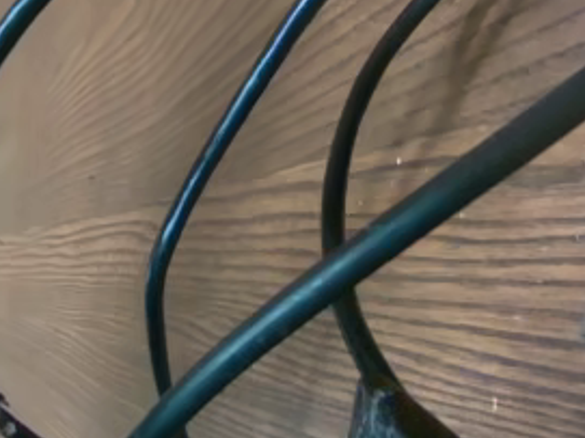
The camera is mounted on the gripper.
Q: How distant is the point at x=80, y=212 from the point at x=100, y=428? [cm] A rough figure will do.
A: approx. 13 centimeters
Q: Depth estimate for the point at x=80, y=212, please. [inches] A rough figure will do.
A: approx. 17 inches
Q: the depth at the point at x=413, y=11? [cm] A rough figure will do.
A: approx. 18 centimeters
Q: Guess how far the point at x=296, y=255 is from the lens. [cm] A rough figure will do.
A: approx. 24 centimeters
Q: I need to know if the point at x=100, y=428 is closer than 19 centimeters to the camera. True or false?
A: false
